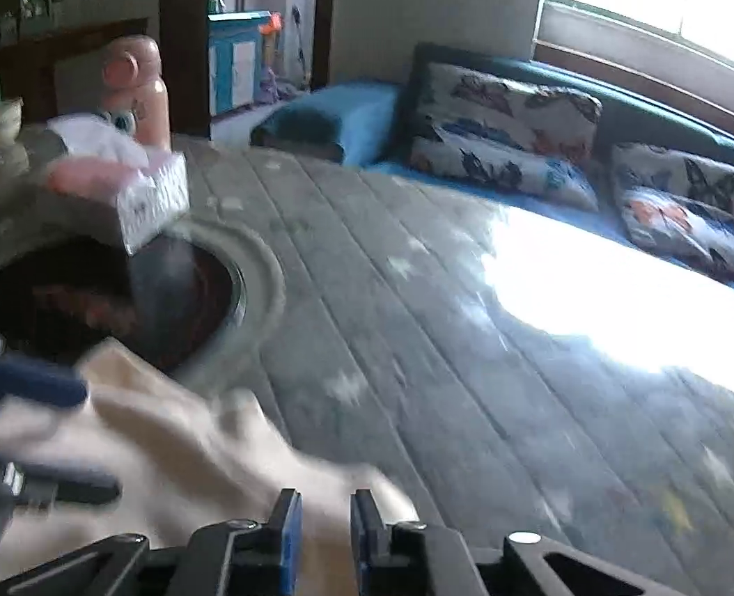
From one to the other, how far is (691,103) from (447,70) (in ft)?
3.357

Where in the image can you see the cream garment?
(185, 451)

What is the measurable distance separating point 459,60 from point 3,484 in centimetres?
185.2

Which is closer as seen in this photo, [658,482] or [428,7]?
[658,482]

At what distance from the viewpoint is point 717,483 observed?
0.790ft

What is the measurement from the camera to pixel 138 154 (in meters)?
0.379

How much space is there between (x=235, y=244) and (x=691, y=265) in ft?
4.566

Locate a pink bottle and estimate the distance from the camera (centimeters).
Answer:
(137, 82), 47.6 centimeters

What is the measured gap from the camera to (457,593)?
6.5 centimetres

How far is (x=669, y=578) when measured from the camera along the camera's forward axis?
0.621 ft

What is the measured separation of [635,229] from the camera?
4.431ft

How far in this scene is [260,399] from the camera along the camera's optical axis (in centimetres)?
25.9

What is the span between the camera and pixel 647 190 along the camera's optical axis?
1463mm

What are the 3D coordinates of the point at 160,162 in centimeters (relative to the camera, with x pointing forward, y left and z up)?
(39.9, 16.9, 11.8)

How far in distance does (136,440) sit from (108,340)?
102 millimetres

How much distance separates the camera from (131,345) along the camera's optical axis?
288mm

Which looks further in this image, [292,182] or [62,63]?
[62,63]

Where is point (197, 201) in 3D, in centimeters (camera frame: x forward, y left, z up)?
(46.5, 15.7, 9.5)

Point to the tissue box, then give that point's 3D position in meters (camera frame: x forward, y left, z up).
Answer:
[129,187], at (0.368, 0.181, 0.092)

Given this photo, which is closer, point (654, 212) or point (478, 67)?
point (654, 212)
